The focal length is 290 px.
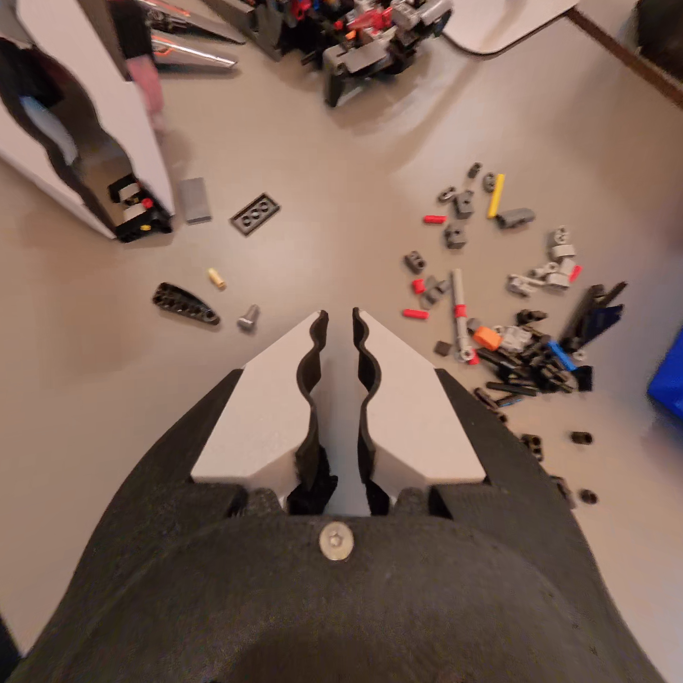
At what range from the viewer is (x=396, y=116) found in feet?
0.757

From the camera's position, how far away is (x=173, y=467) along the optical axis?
0.064m

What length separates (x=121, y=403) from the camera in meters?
0.162

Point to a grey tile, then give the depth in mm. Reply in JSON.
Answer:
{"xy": [195, 200], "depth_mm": 194}

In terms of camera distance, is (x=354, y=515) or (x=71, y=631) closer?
(x=71, y=631)

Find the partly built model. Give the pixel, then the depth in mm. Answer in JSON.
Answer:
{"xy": [368, 43], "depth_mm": 204}

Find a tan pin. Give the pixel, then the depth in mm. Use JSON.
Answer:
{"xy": [216, 278], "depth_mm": 179}

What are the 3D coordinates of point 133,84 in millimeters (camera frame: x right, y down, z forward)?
(-106, -130, 145)

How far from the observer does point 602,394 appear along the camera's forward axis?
18.7cm

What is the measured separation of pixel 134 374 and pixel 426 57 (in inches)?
13.28

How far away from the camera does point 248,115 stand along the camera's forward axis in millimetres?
219

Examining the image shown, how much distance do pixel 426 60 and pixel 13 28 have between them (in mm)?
272

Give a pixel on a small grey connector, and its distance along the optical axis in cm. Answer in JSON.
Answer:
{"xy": [249, 318], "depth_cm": 17.3}

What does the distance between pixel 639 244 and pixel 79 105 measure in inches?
16.71

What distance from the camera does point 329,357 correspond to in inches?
7.02

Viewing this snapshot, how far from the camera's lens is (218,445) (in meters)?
0.069

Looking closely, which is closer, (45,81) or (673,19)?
(45,81)

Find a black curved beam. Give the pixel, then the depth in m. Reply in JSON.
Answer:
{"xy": [185, 303], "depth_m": 0.172}

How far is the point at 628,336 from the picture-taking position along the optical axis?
199 mm

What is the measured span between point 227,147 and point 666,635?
39.6 centimetres

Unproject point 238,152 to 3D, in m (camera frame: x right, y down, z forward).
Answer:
(-0.076, -0.138, 0.210)

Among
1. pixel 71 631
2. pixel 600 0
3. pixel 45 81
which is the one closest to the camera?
pixel 71 631
